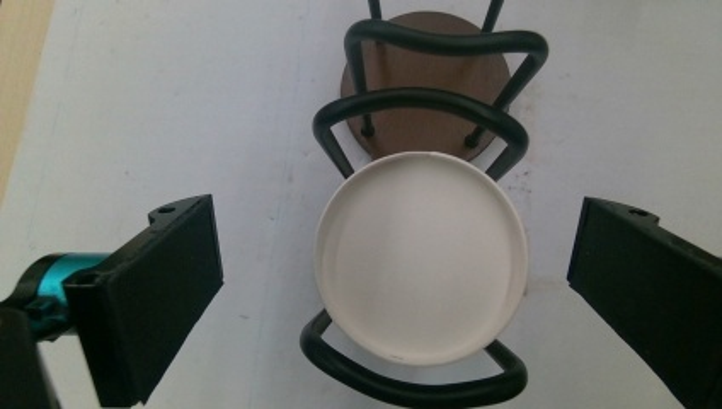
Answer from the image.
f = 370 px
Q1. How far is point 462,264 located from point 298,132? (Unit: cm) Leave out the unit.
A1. 17.9

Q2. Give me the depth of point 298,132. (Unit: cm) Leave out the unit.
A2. 25.1

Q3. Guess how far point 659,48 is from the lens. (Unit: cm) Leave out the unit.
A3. 23.4

